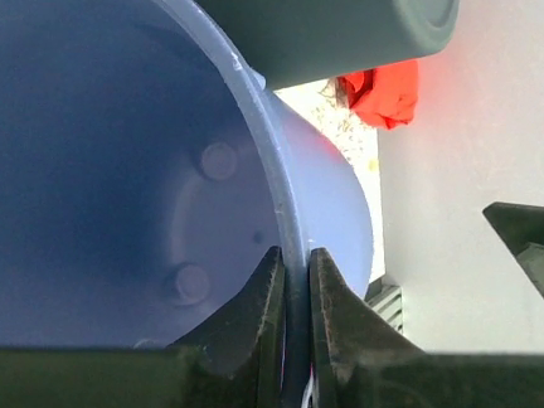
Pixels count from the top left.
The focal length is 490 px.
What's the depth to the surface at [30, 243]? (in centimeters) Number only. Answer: 20.2
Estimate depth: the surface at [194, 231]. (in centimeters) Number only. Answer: 22.0
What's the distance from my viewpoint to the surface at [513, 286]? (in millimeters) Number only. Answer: 767
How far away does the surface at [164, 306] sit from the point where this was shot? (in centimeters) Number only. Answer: 21.7
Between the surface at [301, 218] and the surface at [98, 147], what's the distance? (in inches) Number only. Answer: 4.7
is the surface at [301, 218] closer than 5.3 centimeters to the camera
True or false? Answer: False.
